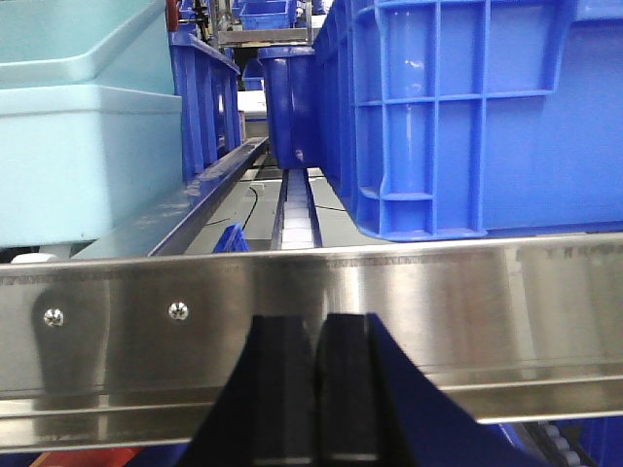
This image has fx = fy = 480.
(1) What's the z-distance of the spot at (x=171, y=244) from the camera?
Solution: 12.6 inches
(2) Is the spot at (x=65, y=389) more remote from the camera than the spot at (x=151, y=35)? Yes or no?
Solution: no
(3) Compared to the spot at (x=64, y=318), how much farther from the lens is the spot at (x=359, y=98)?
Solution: 3.0 inches
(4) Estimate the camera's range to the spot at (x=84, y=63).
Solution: 11.6 inches
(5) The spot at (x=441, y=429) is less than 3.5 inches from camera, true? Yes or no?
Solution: yes
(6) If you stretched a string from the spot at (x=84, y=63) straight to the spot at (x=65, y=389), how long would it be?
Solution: 7.4 inches
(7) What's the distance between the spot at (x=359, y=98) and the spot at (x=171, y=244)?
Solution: 6.1 inches
